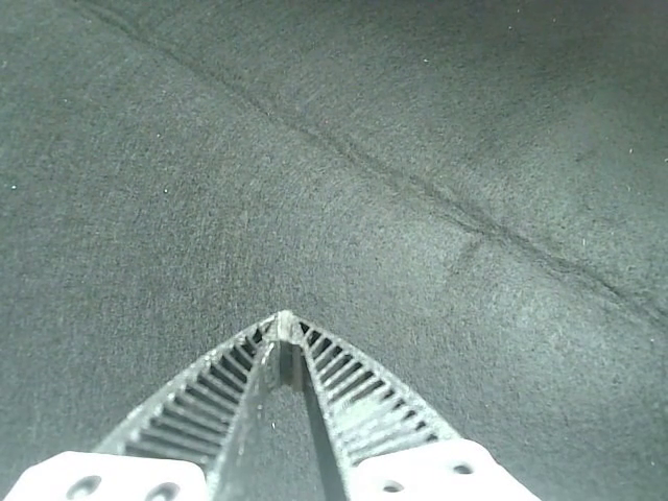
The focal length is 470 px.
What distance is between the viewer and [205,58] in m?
0.25

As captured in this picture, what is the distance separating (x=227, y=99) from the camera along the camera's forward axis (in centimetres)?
23.7

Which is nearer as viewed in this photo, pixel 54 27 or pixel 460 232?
pixel 460 232

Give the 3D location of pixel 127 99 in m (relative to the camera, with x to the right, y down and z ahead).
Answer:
(-0.098, -0.072, 0.238)

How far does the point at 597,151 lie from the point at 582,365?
103mm

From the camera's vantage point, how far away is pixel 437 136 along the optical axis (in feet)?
0.73

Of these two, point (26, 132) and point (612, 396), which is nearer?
point (612, 396)

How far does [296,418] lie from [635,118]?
0.21 m

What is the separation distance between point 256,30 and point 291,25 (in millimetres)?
20

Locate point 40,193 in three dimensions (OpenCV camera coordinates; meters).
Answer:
(-0.126, -0.022, 0.211)

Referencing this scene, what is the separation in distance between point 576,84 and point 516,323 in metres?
0.14

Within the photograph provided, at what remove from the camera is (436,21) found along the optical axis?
10.32 inches

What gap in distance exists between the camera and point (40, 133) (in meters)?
0.23

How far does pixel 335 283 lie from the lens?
18.8 cm

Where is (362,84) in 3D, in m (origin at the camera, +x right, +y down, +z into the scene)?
(0.019, -0.081, 0.241)

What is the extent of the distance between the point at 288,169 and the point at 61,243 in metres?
0.10

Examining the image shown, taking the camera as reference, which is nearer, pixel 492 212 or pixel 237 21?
pixel 492 212

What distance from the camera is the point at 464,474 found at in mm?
73

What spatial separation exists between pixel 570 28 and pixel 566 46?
0.050 feet

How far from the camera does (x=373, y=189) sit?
8.26 inches

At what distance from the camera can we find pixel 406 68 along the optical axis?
0.24 meters
